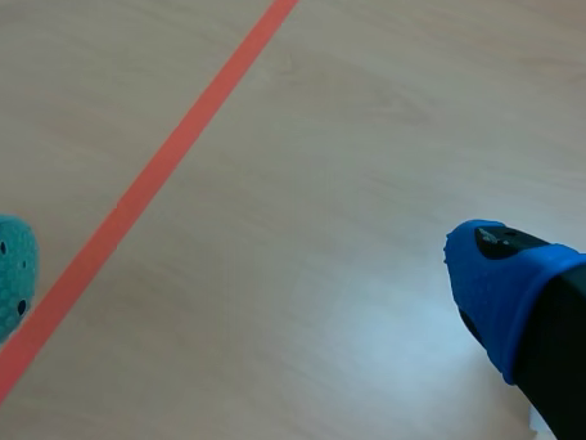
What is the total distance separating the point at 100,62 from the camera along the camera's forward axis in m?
0.433

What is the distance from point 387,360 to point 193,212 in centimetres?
16.7

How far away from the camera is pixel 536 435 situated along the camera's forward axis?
0.290 meters

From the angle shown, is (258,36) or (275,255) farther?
(258,36)

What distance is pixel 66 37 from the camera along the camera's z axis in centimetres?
44.8

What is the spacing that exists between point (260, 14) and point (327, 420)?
0.354 metres

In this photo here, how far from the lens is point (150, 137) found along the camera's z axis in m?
0.394

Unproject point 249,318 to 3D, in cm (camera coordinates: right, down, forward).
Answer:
(-2.8, 6.3, 32.4)

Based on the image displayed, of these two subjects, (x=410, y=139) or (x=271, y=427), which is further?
(x=410, y=139)

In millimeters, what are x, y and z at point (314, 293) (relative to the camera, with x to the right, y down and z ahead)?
(14, 49, 332)

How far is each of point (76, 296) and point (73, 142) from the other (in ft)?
0.428

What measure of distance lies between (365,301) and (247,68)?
0.740 ft

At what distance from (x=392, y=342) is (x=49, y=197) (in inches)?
10.39

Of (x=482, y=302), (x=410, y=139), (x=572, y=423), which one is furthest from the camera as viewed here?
(x=410, y=139)

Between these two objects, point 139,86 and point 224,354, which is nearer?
point 224,354

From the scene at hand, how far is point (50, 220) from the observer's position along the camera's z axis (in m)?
0.356

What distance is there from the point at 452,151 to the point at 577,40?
180 millimetres

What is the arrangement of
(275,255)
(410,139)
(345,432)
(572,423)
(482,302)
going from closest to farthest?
(572,423) → (482,302) → (345,432) → (275,255) → (410,139)

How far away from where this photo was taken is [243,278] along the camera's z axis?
1.106ft

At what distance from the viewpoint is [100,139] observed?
0.393 metres

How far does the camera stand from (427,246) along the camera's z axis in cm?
35.0

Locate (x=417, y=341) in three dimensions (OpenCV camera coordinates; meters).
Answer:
(0.078, 0.077, 0.317)

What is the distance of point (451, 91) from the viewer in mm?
419
